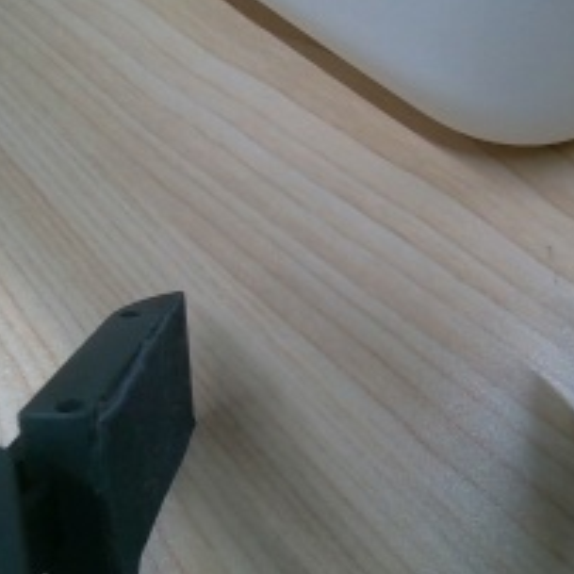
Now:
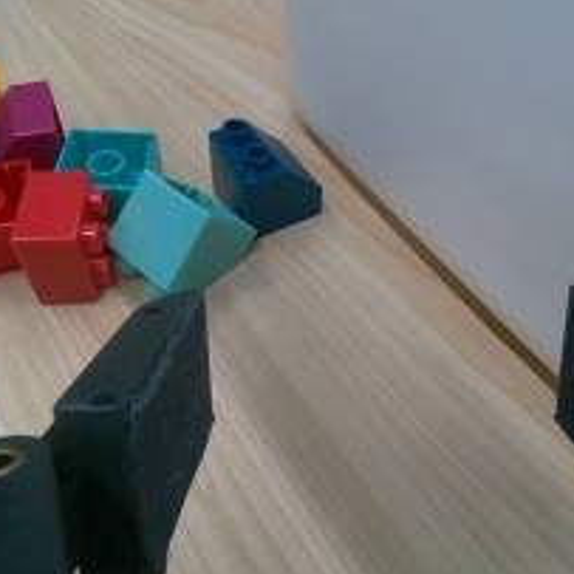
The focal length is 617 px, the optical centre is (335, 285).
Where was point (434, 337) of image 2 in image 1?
[169, 35]
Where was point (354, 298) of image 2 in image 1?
[68, 7]
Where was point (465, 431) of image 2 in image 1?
[198, 127]
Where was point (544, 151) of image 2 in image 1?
out of view
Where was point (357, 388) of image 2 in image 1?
[57, 100]
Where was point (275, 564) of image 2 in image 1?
out of view
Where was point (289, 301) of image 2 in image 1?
out of view
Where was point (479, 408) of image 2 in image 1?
[220, 100]
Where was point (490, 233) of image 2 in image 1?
out of view
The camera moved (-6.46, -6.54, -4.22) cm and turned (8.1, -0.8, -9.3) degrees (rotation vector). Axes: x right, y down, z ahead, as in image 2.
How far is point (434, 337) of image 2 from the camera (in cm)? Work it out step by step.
Match in image 1: (169, 35)
Lens distortion: small
Without the rotation = (169, 35) rotated by (-8.1, 0.8, 9.3) degrees = (219, 111)
Parallax in y = 111 - 337 = -226 px
Pixels from centre = 111 - 285 = -174 px
Depth = (focal length · move down - pixels from centre · move ahead) / parallax = (617 · (-6.54) - (-174) · (-4.22)) / (-226) = (-4035.18 - 734.28) / (-226) = -4769.46 / (-226) = 21.1 cm
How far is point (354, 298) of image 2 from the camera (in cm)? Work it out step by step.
Match in image 1: (68, 7)
Lens distortion: small
Without the rotation = (68, 7) rotated by (-8.1, 0.8, 9.3) degrees = (131, 71)
Parallax in y = 71 - 298 = -227 px
Pixels from centre = 71 - 285 = -214 px
Depth = (focal length · move down - pixels from centre · move ahead) / parallax = (617 · (-6.54) - (-214) · (-4.22)) / (-227) = (-4035.18 - 903.08) / (-227) = -4938.26 / (-227) = 21.8 cm
